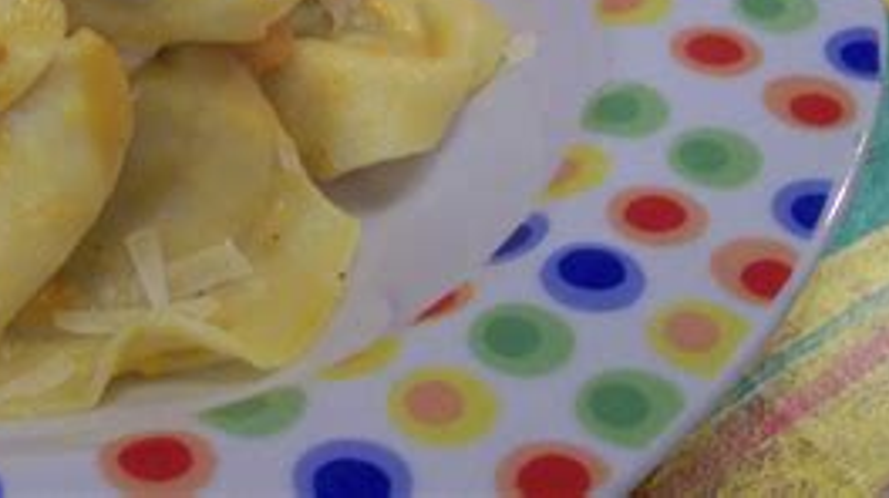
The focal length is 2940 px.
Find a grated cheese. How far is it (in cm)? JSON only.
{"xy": [8, 392], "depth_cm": 38.1}
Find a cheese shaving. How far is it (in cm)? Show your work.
Pixel: (126, 317)
Opposite edges: (55, 324), (217, 307)
Span in pixels = √((217 − 55)² + (324 − 307)²) = 163 px
True span ≈ 2.2 cm
Depth = focal length × true span ÷ span in pixels = 2940 × 2.2 ÷ 163 = 39.7 cm
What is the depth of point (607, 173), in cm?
40.1
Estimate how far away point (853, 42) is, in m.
0.416
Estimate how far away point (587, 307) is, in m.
0.374
